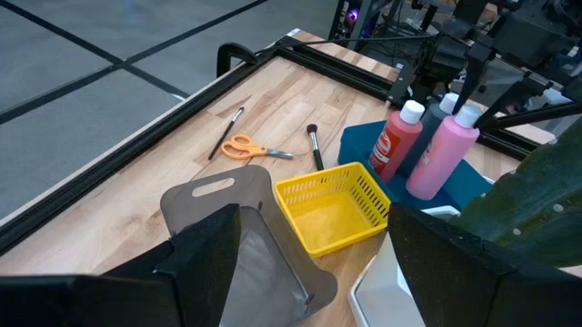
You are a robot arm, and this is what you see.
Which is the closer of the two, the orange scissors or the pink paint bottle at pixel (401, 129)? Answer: pink paint bottle
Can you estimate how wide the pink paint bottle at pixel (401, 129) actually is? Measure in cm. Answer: 4.5
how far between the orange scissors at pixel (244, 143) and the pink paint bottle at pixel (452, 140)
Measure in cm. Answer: 33.3
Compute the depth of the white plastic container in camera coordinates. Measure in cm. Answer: 29.5
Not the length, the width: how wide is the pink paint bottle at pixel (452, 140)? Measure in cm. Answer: 5.1
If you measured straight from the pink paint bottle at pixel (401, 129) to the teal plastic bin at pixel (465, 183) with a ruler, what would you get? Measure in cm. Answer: 19.2
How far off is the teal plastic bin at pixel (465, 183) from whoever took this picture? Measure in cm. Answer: 50.9
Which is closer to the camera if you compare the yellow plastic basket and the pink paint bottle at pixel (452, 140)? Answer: pink paint bottle
